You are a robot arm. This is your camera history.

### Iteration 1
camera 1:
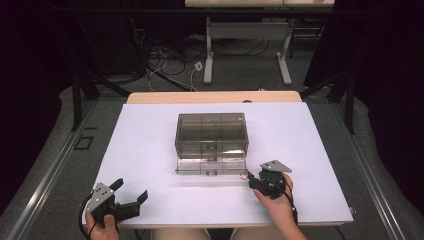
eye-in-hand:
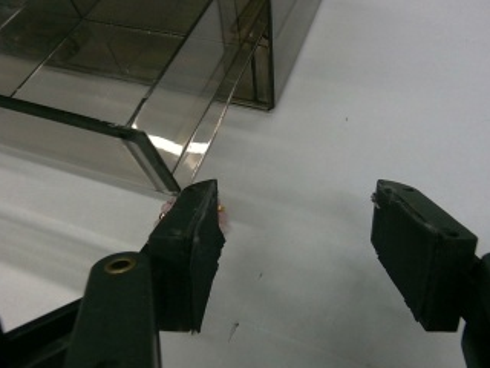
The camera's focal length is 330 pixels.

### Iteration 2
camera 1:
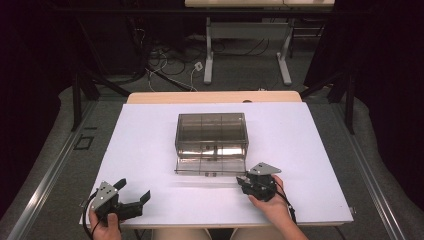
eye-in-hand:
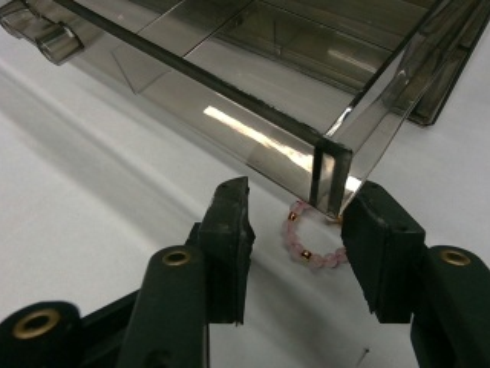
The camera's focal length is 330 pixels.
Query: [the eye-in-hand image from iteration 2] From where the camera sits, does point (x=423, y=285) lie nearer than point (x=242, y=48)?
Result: yes
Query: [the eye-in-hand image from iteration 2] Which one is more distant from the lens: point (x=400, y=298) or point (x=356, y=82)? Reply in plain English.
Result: Point (x=356, y=82) is the more distant one.
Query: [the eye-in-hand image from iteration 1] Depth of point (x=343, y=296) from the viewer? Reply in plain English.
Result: Close to 107 mm.
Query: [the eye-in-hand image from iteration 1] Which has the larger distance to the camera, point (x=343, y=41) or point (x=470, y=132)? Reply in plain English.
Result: Point (x=343, y=41), I'd say.
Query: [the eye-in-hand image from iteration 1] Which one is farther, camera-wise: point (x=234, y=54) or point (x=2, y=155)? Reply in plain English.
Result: That would be point (x=2, y=155).
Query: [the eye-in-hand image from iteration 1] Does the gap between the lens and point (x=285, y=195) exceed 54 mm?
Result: yes
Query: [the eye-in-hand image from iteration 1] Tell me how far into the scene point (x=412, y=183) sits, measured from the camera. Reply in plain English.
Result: It's 128 mm away.
